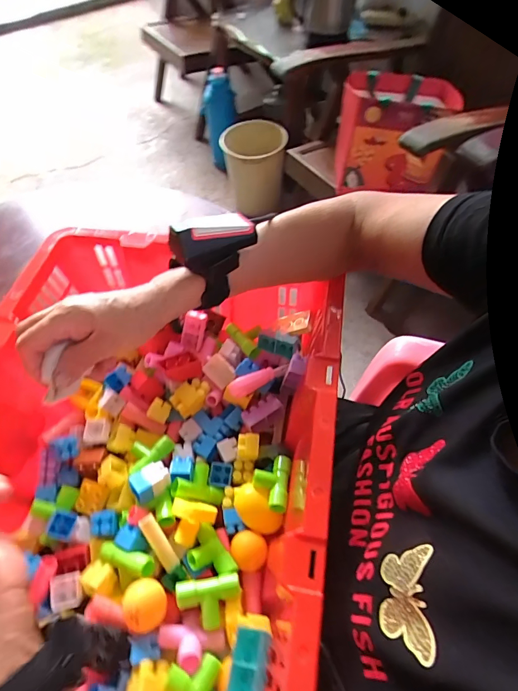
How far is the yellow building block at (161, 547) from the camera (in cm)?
39.9
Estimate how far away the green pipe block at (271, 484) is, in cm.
42.9
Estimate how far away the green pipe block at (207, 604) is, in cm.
36.6
